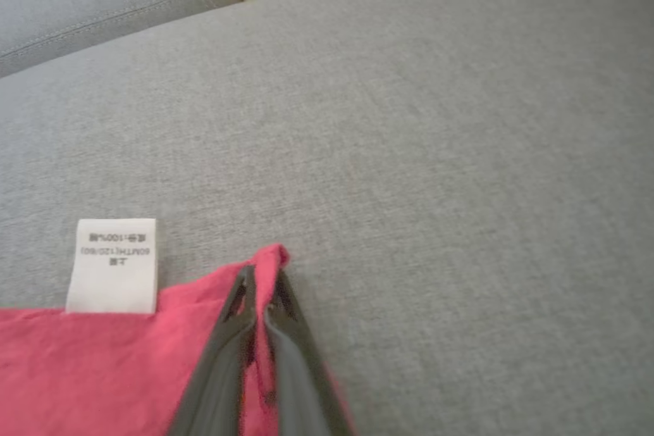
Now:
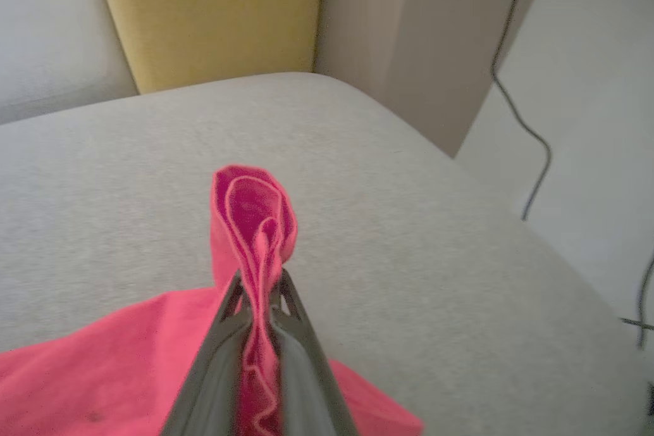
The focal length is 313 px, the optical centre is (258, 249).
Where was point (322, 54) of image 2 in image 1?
out of view
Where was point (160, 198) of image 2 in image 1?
[311, 171]
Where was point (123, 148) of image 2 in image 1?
[228, 65]
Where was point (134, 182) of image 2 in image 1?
[256, 134]
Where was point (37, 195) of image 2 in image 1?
[92, 156]
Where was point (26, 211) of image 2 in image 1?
[75, 188]
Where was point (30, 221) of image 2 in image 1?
[81, 209]
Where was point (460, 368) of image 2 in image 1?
out of view
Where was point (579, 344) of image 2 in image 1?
out of view
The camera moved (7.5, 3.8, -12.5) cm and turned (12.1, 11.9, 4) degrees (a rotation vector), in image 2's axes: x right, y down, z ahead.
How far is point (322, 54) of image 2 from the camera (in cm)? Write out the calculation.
In image 1: out of view, so can't triangulate
Depth by eye ≈ 55.0 cm
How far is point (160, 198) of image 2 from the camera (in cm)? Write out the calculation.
In image 1: (311, 171)
Lens distortion: small
Without the rotation = (311, 171) rotated by (-12.1, -11.9, -4) degrees = (242, 238)
Disparity in x = 242 - 160 = 82 px
Pixels from centre = 242 - 258 = -16 px
Depth = (focal length · move right - pixels from centre · move ahead) / disparity = (313 · 7.5 - (-16) · (-12.5)) / 82 = (2347.5 - 200) / 82 = 2147.5 / 82 = 26.2 cm
